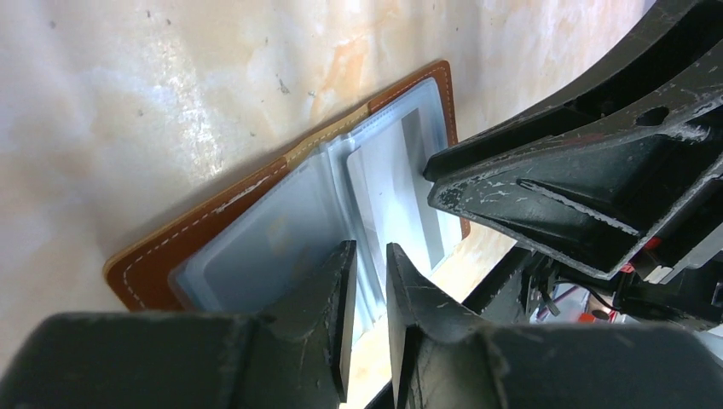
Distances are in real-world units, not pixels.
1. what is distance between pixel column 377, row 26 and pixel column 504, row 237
The distance is about 0.22 m.
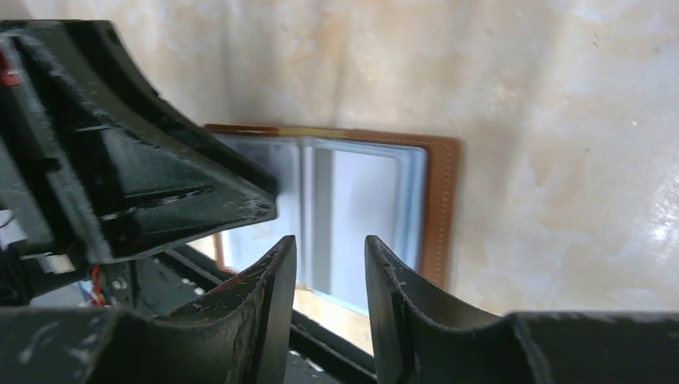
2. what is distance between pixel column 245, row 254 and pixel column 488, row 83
The distance is about 0.19 m.
